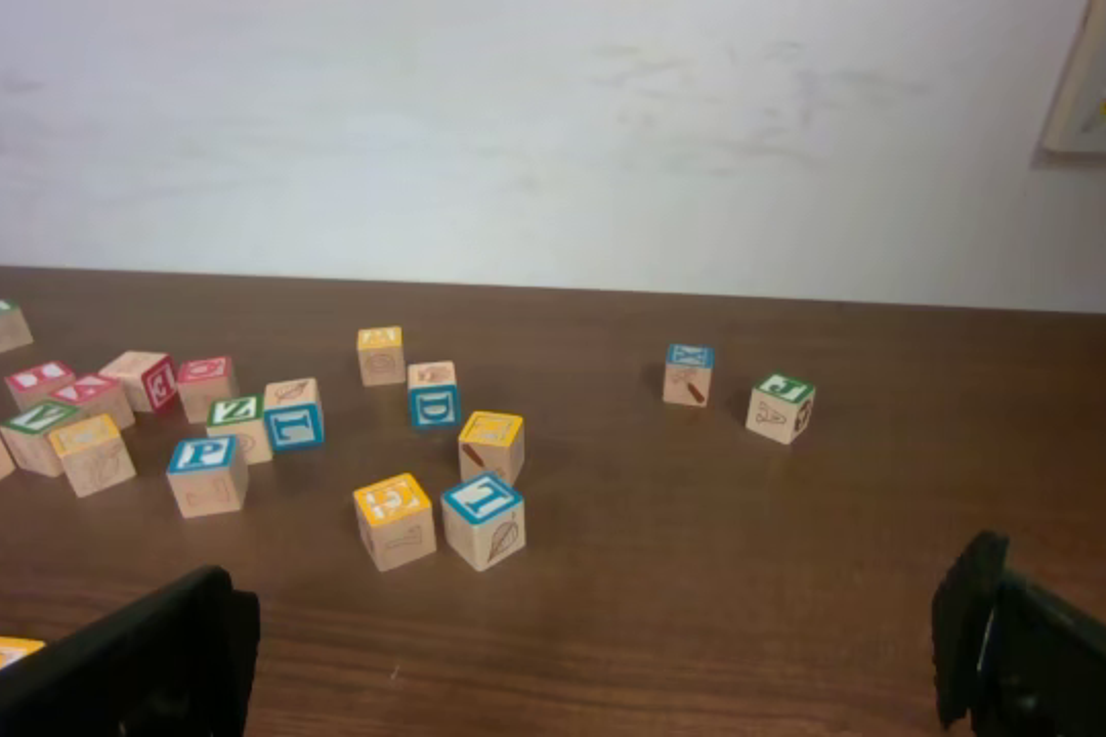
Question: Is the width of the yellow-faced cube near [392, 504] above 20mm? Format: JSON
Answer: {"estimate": true}

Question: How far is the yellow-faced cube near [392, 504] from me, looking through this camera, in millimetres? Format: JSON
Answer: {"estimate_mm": 324}

